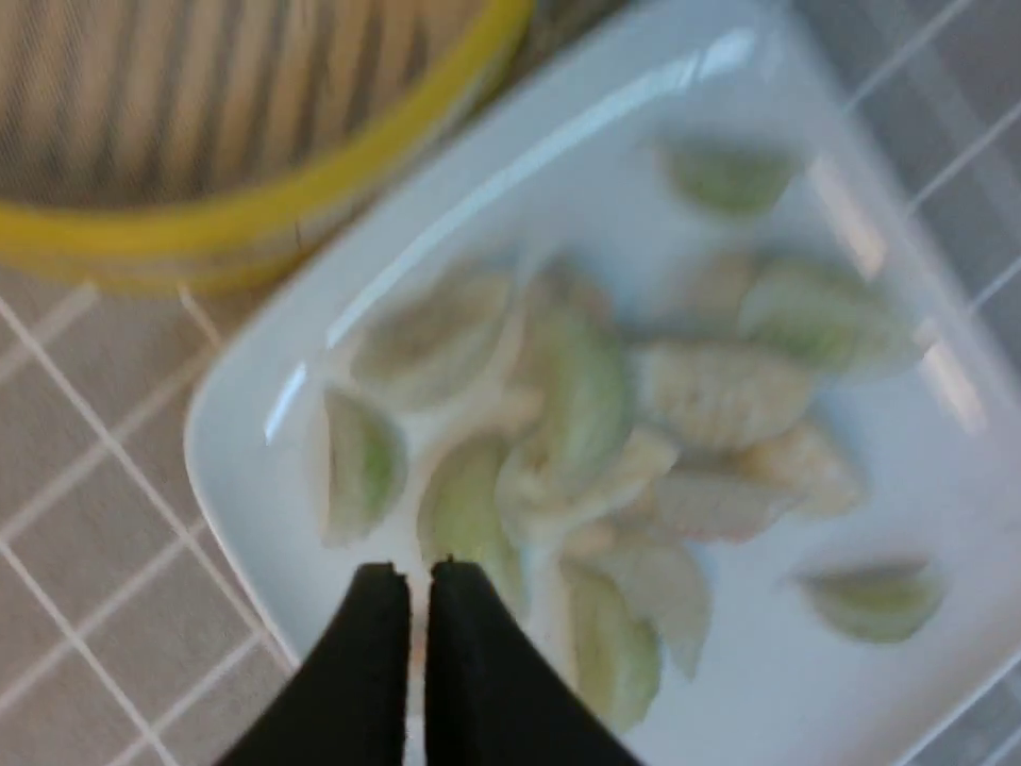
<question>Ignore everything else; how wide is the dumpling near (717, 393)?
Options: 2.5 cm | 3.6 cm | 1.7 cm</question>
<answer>3.6 cm</answer>
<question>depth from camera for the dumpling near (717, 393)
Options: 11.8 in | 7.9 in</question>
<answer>11.8 in</answer>
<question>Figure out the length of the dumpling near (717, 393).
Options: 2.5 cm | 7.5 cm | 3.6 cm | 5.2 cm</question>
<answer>5.2 cm</answer>
